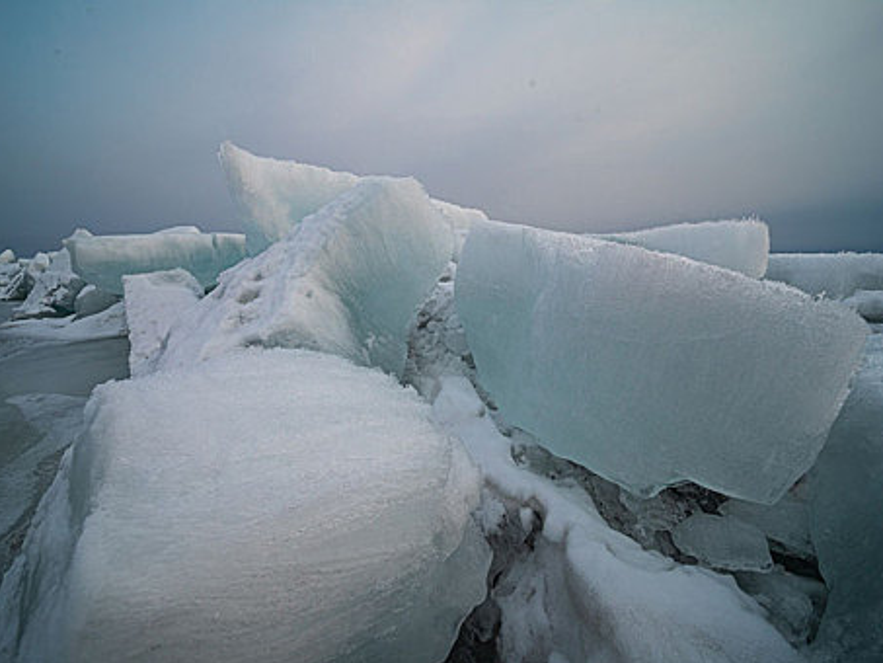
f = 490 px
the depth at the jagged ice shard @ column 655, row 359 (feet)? 4.2 feet
